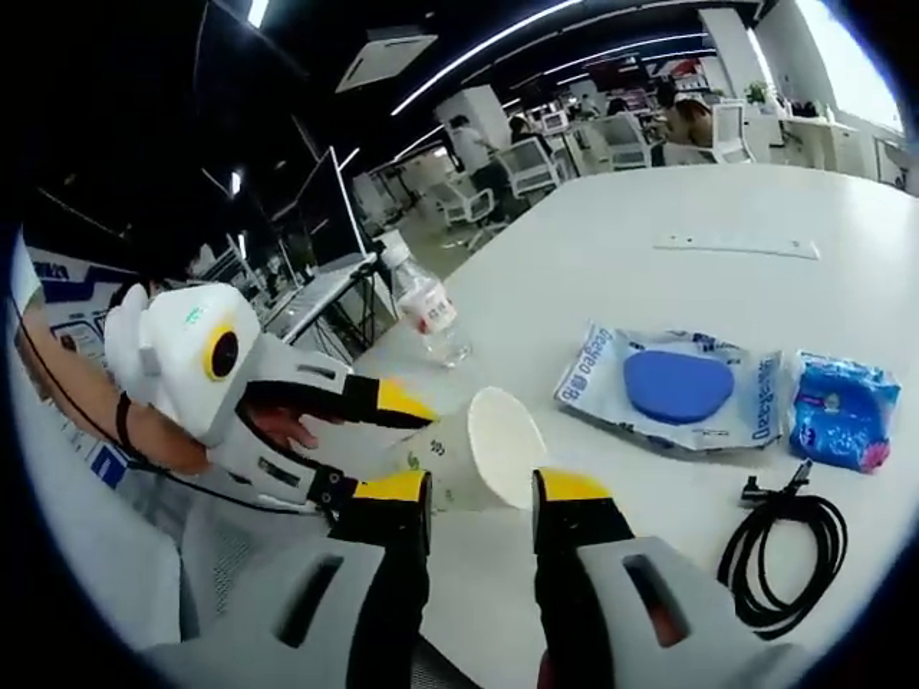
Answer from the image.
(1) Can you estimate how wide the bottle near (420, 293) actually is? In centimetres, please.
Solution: 5.7 cm
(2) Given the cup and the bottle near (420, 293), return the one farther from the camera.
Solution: the bottle
